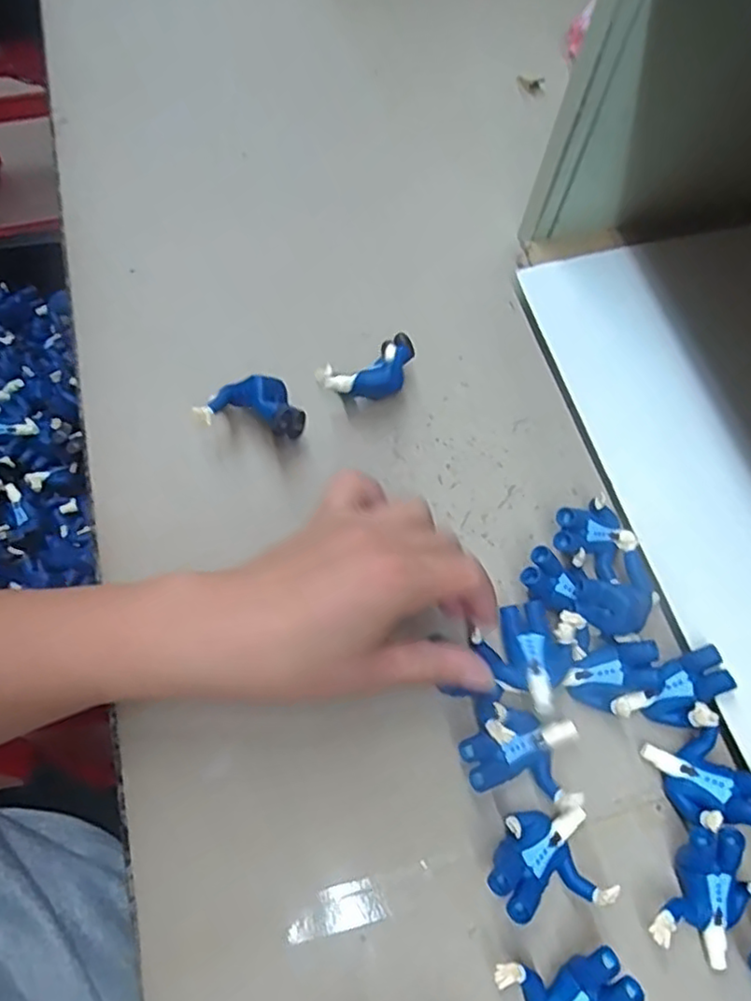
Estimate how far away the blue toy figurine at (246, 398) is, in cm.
36.5
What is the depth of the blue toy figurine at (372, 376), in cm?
37.5
